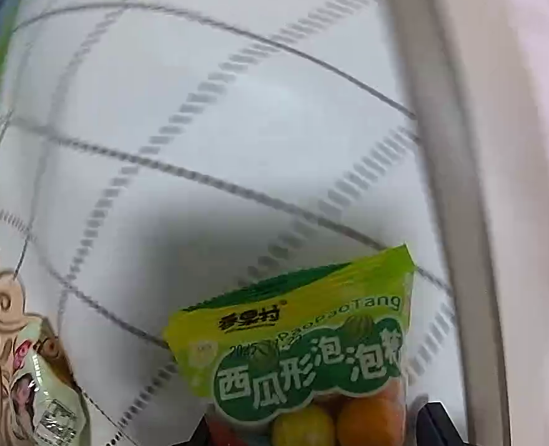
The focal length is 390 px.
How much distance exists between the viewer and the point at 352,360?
8.5 centimetres

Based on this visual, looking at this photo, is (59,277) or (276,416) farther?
(59,277)

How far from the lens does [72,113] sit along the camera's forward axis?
0.14m

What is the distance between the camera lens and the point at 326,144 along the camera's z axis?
0.425 feet

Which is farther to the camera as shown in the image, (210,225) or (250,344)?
(210,225)

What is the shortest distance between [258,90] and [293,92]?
1.2 cm

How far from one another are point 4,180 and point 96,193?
55 millimetres

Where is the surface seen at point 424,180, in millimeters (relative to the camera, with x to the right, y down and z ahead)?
(50, -16, 124)

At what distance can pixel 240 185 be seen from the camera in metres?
0.13

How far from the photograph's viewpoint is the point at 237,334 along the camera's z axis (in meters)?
0.09

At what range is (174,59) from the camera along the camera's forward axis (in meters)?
0.14

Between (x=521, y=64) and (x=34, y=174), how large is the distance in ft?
0.66

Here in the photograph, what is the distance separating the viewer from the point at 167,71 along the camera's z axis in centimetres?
13.8

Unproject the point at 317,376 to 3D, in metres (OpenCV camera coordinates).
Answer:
(0.010, 0.036, 0.085)

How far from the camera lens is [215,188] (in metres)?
0.13

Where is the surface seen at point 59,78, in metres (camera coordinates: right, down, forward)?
(-0.090, -0.065, 0.136)

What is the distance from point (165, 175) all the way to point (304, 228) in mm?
52

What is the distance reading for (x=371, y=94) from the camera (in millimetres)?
130

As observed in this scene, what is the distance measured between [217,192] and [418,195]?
67 millimetres

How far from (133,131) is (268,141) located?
5.1 centimetres
